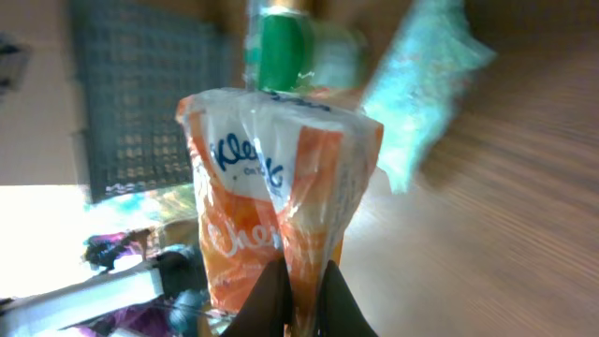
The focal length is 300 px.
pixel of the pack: (271,187)
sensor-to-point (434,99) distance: 17.8 cm
